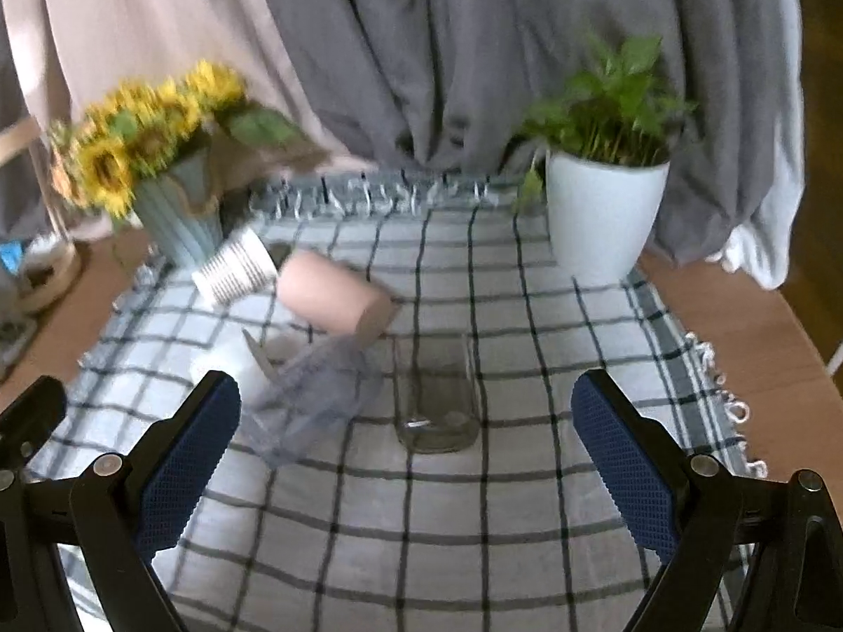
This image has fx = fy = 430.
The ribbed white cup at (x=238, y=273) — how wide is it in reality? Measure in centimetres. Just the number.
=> 6.8
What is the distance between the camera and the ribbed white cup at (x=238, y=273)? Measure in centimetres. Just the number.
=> 48.6
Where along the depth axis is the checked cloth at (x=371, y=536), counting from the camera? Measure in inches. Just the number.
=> 10.6
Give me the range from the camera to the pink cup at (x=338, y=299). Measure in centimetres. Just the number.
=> 41.3
